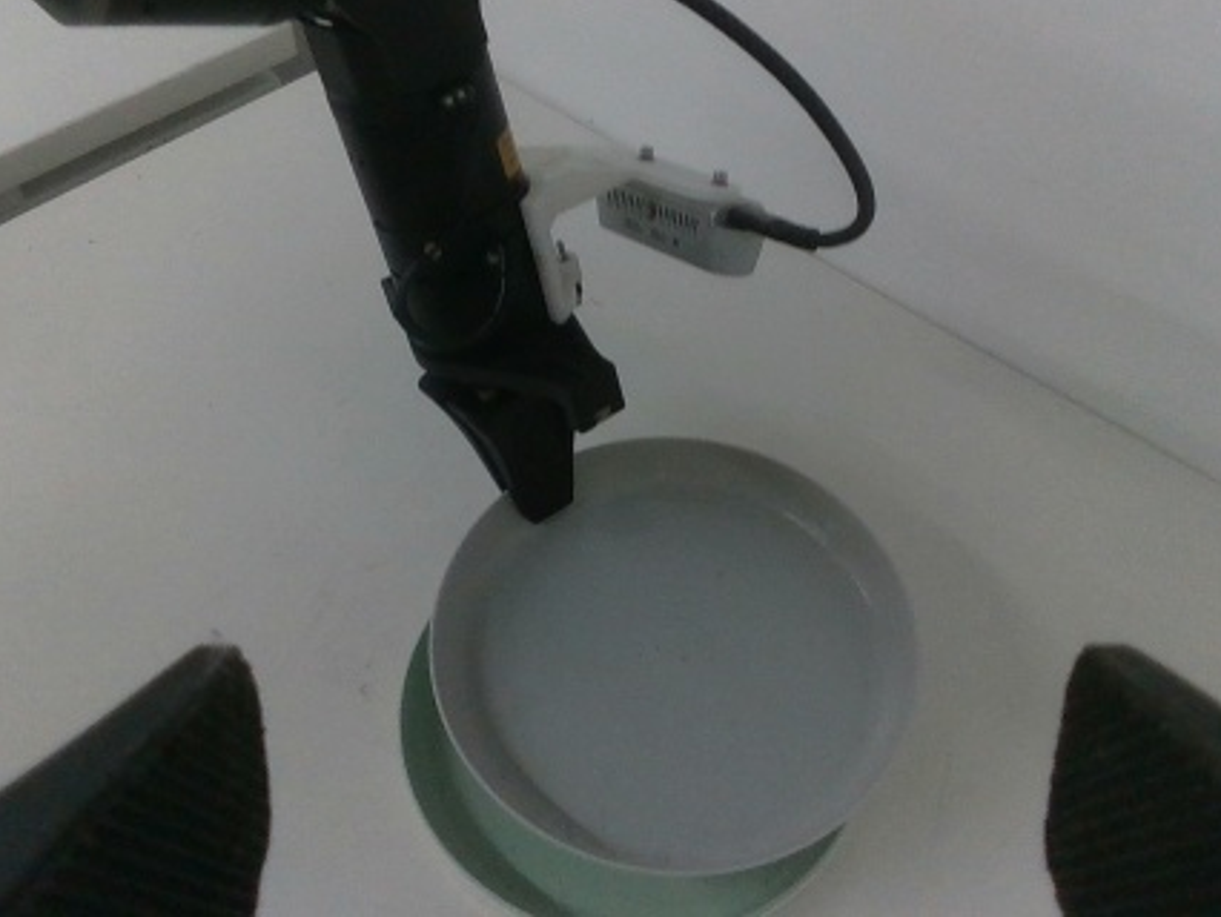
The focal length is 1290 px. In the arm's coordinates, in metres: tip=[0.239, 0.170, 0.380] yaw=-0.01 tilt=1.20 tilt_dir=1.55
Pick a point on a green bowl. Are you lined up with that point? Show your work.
Green bowl: at (531, 872)
Going straight down, the gripper lands: below the picture
Error right in the picture ≈ -0.023 m
Error up in the picture ≈ 0.180 m
Picture right, in the arm's axes = (cos(yaw), sin(yaw)) = (cos(-0.01), sin(-0.01)) = (1.000, -0.010)
Picture up, in the arm's axes = (-sin(yaw), cos(yaw)) = (0.010, 1.000)
Move = error right × picture right + error up × picture up = -0.023 × (1.000, -0.010) + 0.180 × (0.010, 1.000) = (-0.021, 0.180) m
Goal = tip + move = (0.239, 0.170) + (-0.021, 0.180) = (0.218, 0.350) m
Distance to move = √((-0.021)² + 0.180²) = 0.181 m
Lined up (within 0.02 m)? 0.181 ≥ 0.02, so no
